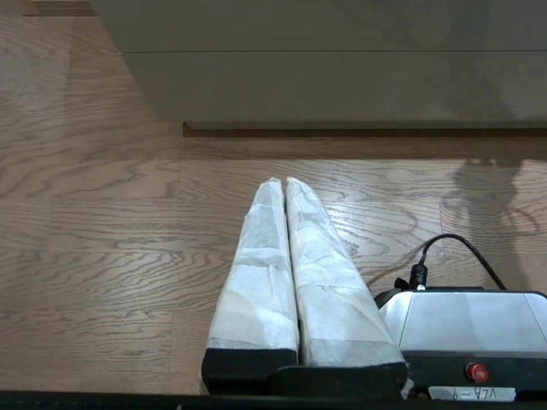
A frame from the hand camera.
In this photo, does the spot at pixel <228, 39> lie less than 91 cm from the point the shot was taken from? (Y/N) Y
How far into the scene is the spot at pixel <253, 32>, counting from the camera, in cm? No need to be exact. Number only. 55
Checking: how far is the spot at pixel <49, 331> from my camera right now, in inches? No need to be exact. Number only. 30
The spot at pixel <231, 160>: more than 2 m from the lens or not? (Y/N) N
